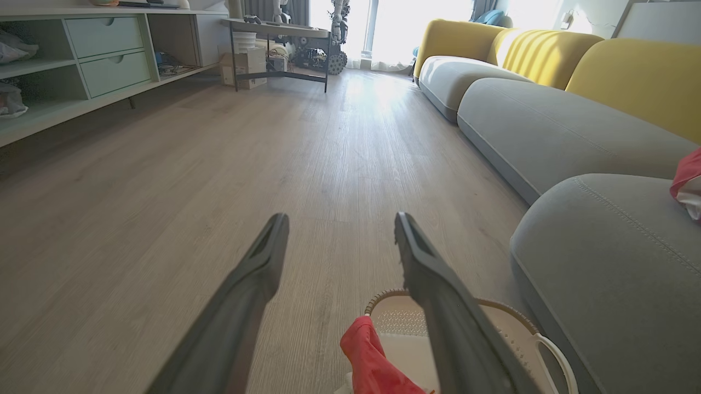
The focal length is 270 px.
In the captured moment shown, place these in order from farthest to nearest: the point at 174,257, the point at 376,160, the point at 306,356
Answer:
the point at 376,160
the point at 174,257
the point at 306,356

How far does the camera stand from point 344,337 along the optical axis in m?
0.410

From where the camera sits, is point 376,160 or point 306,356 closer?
point 306,356

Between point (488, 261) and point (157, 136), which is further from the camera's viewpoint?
point (157, 136)

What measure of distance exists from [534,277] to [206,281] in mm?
746

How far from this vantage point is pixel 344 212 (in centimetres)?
92.1

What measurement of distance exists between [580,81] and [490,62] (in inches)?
50.20

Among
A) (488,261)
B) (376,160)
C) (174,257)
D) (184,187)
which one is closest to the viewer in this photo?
(174,257)

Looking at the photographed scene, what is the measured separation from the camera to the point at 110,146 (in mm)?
1170

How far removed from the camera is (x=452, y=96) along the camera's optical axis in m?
1.855

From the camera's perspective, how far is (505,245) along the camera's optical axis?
0.856m

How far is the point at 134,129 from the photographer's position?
1.346 m

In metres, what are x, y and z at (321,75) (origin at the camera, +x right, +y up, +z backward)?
(-0.311, 1.317, -3.102)

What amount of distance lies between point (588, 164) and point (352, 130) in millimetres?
1138

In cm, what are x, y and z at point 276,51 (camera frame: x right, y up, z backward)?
(-76.5, 145.3, -282.2)

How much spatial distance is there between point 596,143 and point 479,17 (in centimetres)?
360.5

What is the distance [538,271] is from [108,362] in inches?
34.02

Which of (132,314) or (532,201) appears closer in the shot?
(132,314)

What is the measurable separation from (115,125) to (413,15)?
3.646 meters

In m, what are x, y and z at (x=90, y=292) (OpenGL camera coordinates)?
(-0.585, -0.236, -0.583)

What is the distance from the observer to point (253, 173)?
3.580 feet

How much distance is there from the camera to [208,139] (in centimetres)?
132.9

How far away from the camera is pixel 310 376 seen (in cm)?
48.0
